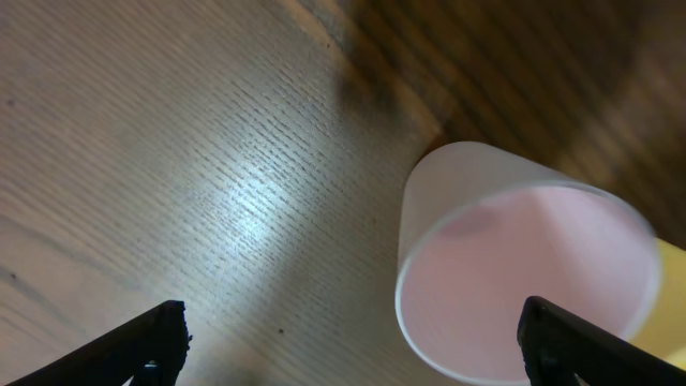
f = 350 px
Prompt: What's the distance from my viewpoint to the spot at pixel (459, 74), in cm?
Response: 16.2cm

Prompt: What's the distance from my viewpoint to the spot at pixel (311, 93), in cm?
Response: 17.0cm

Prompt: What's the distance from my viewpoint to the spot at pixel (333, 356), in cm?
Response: 23.4cm

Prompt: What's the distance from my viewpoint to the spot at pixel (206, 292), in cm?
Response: 21.9cm

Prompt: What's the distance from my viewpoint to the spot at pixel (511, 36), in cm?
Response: 15.5cm

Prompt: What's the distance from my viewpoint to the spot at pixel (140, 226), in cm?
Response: 20.3cm

